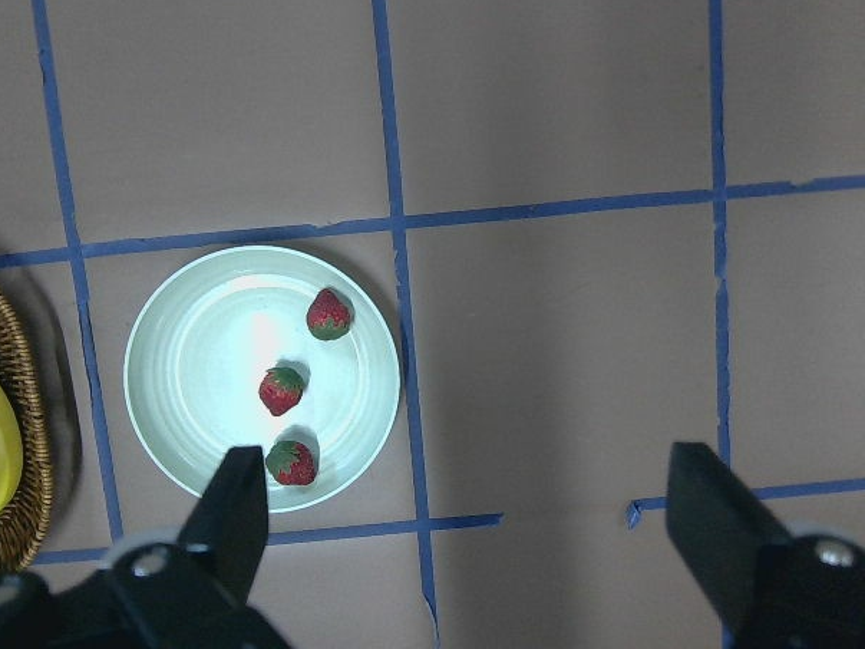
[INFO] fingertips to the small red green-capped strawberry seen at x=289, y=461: 0.350 meters
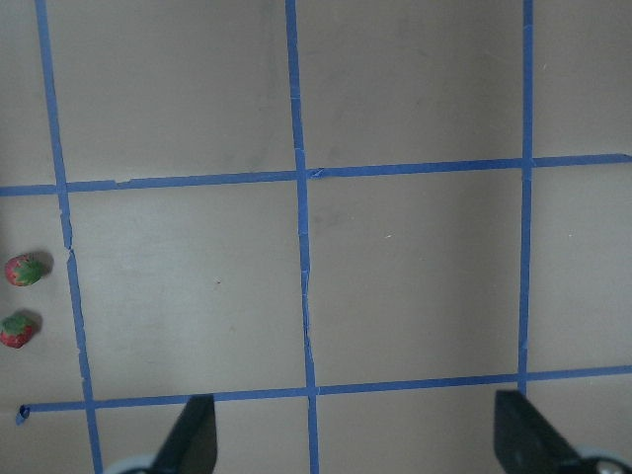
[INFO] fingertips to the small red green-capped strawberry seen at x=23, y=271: 0.419 meters
